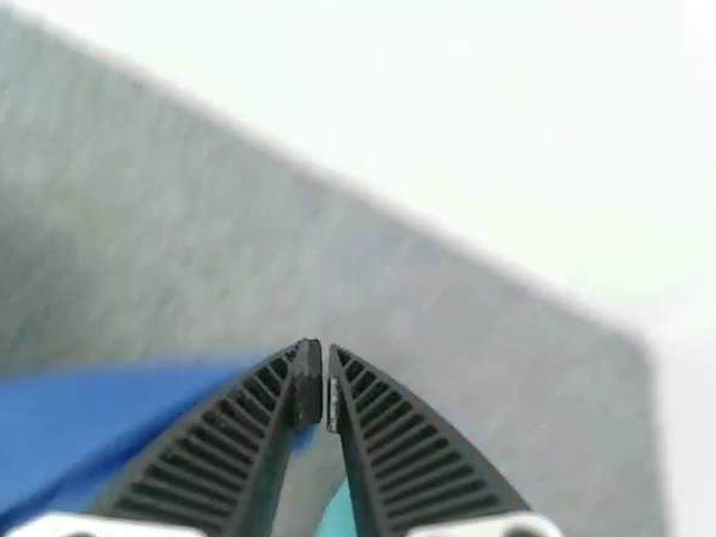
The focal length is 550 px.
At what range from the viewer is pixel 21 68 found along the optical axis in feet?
1.461

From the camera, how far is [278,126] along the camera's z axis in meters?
0.509

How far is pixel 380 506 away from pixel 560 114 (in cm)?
42.3

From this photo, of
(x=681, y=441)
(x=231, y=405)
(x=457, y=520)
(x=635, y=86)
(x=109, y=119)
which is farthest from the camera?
(x=681, y=441)

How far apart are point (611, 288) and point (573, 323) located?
5.5 cm

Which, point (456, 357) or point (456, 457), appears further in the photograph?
point (456, 357)

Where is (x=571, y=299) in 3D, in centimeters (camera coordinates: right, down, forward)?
(24.0, 3.5, 62.0)

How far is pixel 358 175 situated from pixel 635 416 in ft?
1.276

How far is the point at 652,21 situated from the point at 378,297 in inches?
11.67

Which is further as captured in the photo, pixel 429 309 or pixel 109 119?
pixel 429 309

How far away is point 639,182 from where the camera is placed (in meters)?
0.480

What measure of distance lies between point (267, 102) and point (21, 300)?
0.827 feet

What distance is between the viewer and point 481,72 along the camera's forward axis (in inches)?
16.83

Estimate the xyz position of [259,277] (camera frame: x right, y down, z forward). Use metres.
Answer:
(-0.081, 0.008, 0.457)

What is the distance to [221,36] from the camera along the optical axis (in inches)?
17.65

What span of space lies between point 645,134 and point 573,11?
0.124 meters

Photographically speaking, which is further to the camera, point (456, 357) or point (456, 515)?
point (456, 357)

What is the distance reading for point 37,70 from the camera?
0.451 m

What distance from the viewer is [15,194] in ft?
1.299

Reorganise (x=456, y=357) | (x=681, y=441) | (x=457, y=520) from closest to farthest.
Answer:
(x=457, y=520) → (x=456, y=357) → (x=681, y=441)

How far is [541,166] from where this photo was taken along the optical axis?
19.11 inches

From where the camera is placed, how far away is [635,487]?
54.1 cm

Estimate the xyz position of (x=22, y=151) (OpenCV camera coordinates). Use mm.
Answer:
(-249, -87, 413)
